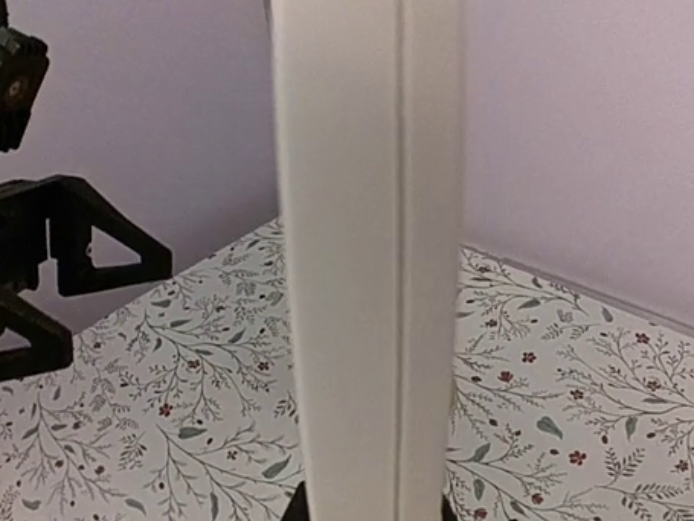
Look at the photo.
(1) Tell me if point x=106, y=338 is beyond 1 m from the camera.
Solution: No.
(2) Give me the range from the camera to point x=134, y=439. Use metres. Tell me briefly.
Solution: Point x=134, y=439 is at a depth of 0.52 m.
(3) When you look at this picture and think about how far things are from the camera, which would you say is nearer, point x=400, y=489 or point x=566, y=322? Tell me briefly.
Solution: Between point x=400, y=489 and point x=566, y=322, the one that comes first in depth is point x=400, y=489.
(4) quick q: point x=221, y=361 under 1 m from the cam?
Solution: Yes.
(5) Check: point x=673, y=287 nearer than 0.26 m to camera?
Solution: No.
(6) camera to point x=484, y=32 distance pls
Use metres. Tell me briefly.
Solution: Point x=484, y=32 has a depth from the camera of 0.58 m.
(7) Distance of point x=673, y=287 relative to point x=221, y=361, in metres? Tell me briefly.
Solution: The vector from point x=221, y=361 to point x=673, y=287 has a length of 0.56 m.
